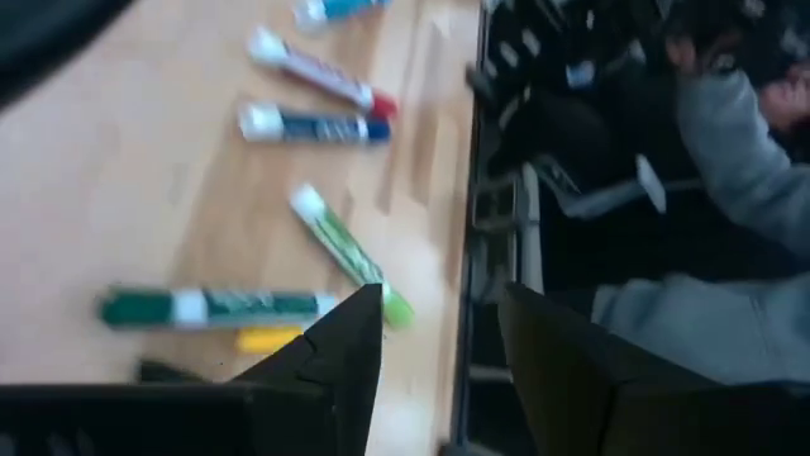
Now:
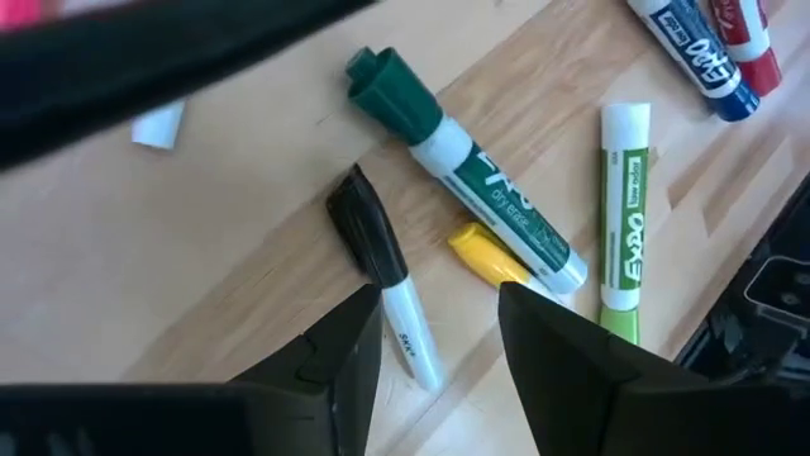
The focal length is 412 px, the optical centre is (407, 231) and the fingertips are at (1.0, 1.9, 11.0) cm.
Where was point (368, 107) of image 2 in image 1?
[121, 324]
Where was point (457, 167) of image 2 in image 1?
[207, 315]
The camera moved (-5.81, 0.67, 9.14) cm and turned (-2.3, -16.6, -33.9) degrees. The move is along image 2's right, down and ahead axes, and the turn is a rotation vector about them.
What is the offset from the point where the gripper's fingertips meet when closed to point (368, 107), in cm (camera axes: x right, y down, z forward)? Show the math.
In image 1: (121, 324)
Lens distortion: small
Without the rotation = (121, 324) rotated by (2.3, 16.6, 33.9) degrees = (269, 177)
Disparity in x = 269 - 368 = -99 px
Pixels from centre = 269 - 407 = -138 px
Depth = (focal length · move right - pixels from centre · move ahead) / disparity = (412 · (-5.81) - (-138) · 9.14) / (-99) = (-2393.72 - (-1261.32)) / (-99) = -1132.4 / (-99) = 11.4 cm
Right of the camera = (x - centre x) · depth / focal length = (368 - 407) · 11.4 / 412 = -1.1 cm
Down from the camera = (y - centre y) · depth / focal length = (107 - 231) · 11.4 / 412 = -3.4 cm
Offset = (right, down, depth) - fingertips = (-1.1, -3.4, 11.4) - (1.0, 1.9, 11.0) = (-2.1, -5.3, 0.4) cm
Would closing now pinch that exact spot? no
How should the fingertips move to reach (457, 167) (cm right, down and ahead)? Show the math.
In image 1: (207, 315)
Lens distortion: small
Without the rotation = (207, 315) rotated by (2.3, 16.6, 33.9) degrees = (327, 211)
Disparity in x = 327 - 457 = -130 px
Pixels from centre = 327 - 407 = -80 px
Depth = (focal length · move right - pixels from centre · move ahead) / disparity = (412 · (-5.81) - (-80) · 9.14) / (-130) = (-2393.72 - (-731.2)) / (-130) = -1662.52 / (-130) = 12.8 cm
Right of the camera = (x - centre x) · depth / focal length = (457 - 407) · 12.8 / 412 = 1.6 cm
Down from the camera = (y - centre y) · depth / focal length = (167 - 231) · 12.8 / 412 = -2.0 cm
Offset = (right, down, depth) - fingertips = (1.6, -2.0, 12.8) - (1.0, 1.9, 11.0) = (0.6, -3.9, 1.8) cm
Would closing now pinch that exact spot? no
